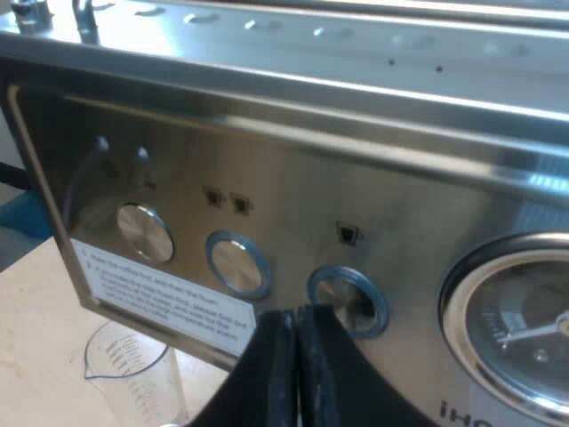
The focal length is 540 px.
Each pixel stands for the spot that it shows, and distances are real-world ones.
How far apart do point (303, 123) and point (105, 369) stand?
28.1 centimetres

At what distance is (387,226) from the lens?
10.7 centimetres

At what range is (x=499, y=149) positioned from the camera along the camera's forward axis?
88 mm

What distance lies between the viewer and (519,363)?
110 millimetres

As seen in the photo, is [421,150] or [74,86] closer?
[421,150]

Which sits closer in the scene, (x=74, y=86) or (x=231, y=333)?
(x=74, y=86)

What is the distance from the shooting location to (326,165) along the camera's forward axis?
4.18 inches

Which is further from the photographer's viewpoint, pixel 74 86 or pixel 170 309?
pixel 170 309

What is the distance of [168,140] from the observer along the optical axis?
124 mm

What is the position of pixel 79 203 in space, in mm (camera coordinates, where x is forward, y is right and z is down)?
(157, -61, -6)

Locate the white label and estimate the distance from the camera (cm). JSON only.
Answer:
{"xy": [164, 298], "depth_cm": 16.2}

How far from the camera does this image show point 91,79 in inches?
4.95

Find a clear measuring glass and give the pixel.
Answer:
(124, 365)

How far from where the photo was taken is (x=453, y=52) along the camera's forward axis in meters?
0.101

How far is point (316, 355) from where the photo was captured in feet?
0.302

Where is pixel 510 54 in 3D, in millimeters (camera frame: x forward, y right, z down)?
(98, 39, -30)

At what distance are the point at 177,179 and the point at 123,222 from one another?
0.031 meters

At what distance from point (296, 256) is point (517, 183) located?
0.052m

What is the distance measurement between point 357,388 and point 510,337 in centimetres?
4.4
